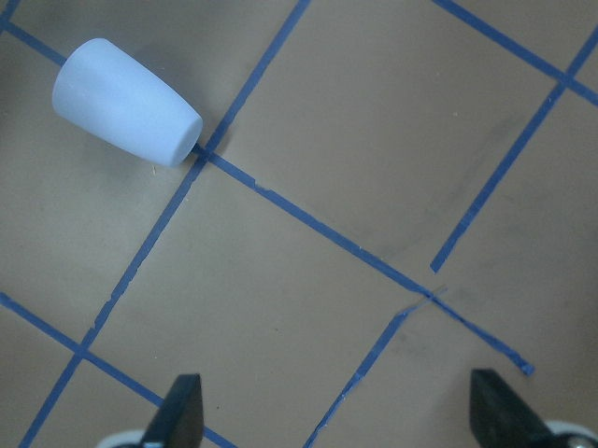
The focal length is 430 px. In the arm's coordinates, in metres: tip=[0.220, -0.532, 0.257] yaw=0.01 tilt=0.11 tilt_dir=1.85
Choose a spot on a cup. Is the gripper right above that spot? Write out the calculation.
Cup: at (105, 92)
Spot straight below the gripper: (324, 286)
Offset right in the picture: about -0.173 m
Offset up in the picture: about 0.168 m
Picture right, in the arm's axes = (cos(yaw), sin(yaw)) = (cos(0.01), sin(0.01)) = (1.000, 0.010)
Picture up, in the arm's axes = (-sin(yaw), cos(yaw)) = (-0.010, 1.000)
Move = offset right * picture right + offset up * picture up = -0.173 * (1.000, 0.010) + 0.168 * (-0.010, 1.000) = (-0.175, 0.166) m
New position = tip + move = (0.220, -0.532) + (-0.175, 0.166) = (0.045, -0.366) m
Distance to move = sqrt((-0.175)^2 + 0.166^2) = 0.241 m
Lined up (within 0.02 m)? 0.241 >= 0.02, so no
